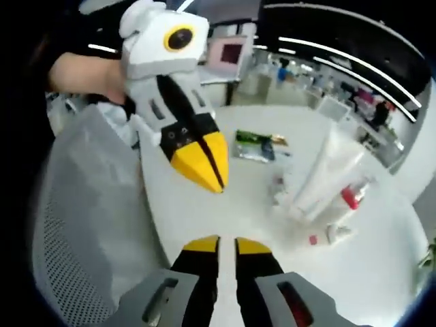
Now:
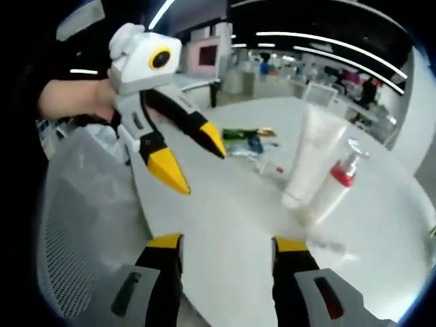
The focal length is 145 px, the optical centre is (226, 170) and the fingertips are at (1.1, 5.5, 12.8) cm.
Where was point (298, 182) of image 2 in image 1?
[308, 198]
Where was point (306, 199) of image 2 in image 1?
[312, 215]
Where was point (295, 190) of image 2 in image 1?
[303, 205]
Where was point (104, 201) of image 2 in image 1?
[108, 185]
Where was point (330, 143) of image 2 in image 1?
[344, 167]
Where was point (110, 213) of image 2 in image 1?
[113, 198]
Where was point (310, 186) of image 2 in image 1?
[319, 203]
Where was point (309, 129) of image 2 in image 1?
[327, 151]
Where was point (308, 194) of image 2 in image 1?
[315, 211]
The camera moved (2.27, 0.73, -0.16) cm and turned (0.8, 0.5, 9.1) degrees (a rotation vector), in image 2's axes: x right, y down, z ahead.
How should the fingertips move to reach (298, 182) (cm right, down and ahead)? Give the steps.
Same point in image 1: (308, 198)
Lens distortion: too large to triangulate
Estimated depth ≈ 21.3 cm
Right of the camera ≈ 11.6 cm
Down from the camera ≈ 2.0 cm
Offset = (right, down, depth) − fingertips = (11.6, 2.0, 21.3) − (1.1, 5.5, 12.8) = (10.5, -3.5, 8.5) cm
Is that point where the fingertips would close? no
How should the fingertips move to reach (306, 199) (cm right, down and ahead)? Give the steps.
Same point in image 1: (312, 215)
Lens distortion: too large to triangulate
Estimated depth ≈ 22.5 cm
Right of the camera ≈ 14.0 cm
Down from the camera ≈ 5.1 cm
Offset = (right, down, depth) − fingertips = (14.0, 5.1, 22.5) − (1.1, 5.5, 12.8) = (12.9, -0.4, 9.7) cm
Is that point where the fingertips would close? no
